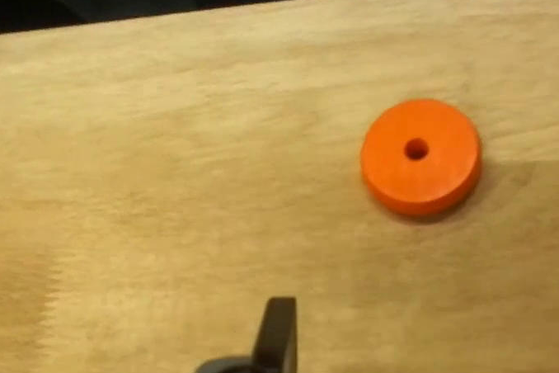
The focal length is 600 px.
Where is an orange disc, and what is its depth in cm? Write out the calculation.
Position in the image: (421, 173)
Edge pixels: (360, 159), (481, 159)
Apparent size = 481 - 360 = 121 px
True size ≈ 3.7 cm
Distance = focal length × true size / apparent size = 600 × 3.7 / 121 = 18.3 cm
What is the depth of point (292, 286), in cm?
19.3
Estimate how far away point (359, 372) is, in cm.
18.2
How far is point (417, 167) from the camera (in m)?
0.184
